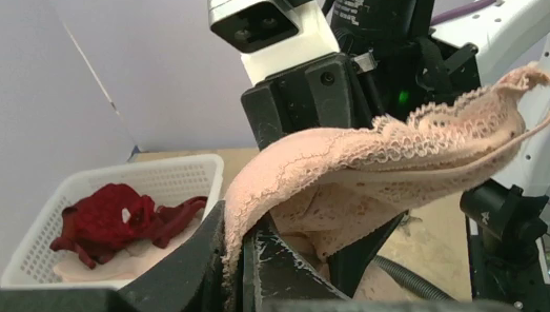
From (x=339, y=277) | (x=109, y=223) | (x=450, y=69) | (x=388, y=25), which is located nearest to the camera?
(x=339, y=277)

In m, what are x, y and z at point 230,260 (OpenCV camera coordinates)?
(-0.010, 0.024, 0.103)

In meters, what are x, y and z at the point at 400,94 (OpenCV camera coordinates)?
(0.091, -0.045, 0.330)

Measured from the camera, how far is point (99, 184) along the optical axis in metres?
0.880

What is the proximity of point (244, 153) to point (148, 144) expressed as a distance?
0.280 m

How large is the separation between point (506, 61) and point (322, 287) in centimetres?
37.0

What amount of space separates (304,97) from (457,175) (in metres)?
0.142

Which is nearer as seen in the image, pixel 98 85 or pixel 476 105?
pixel 476 105

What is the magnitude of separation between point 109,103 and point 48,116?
0.581 feet

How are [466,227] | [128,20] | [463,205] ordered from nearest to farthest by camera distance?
[463,205] < [466,227] < [128,20]

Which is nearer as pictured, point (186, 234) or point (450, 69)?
point (450, 69)

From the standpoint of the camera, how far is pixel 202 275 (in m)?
0.086

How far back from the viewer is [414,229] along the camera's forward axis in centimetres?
70.9

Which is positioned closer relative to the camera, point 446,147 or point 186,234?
point 446,147

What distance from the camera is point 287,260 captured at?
0.313ft

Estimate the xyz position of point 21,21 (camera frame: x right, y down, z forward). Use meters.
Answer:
(-0.469, -0.248, 0.810)

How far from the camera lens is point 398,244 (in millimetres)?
698

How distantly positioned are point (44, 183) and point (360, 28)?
2.463ft

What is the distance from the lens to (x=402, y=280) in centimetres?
62.8

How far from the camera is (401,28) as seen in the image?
305 millimetres

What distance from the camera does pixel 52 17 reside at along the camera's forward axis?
876mm

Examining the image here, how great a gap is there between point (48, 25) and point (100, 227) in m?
0.417

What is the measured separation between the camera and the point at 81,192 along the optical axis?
0.884 metres
